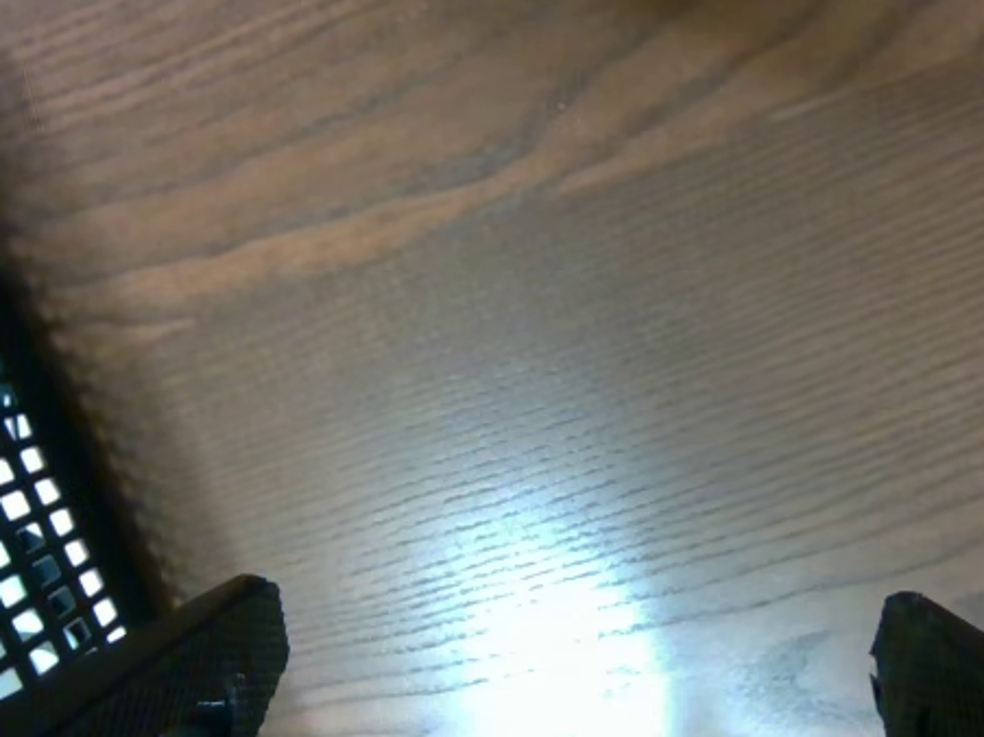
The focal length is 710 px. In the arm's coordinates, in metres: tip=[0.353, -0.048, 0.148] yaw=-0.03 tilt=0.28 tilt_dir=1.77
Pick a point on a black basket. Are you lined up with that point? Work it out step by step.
Black basket: pixel (20, 589)
Spot straight below the gripper: (604, 407)
Offset right in the image ≈ -0.186 m
Offset up in the image ≈ -0.055 m
Image right, in the arm's axes = (cos(yaw), sin(yaw)) = (cos(-0.03), sin(-0.03)) = (1.000, -0.030)
Image up, in the arm's axes = (-sin(yaw), cos(yaw)) = (0.030, 1.000)
Move = offset right × image right + offset up × image up = -0.186 × (1.000, -0.030) + (-0.055) × (0.030, 1.000) = (-0.188, -0.049) m
New position = tip + move = (0.353, -0.048) + (-0.188, -0.049) = (0.165, -0.097) m
Length of the move = √((-0.188)² + (-0.049)²) = 0.194 m
Lined up (within 0.02 m)? 0.194 ≥ 0.02, so no
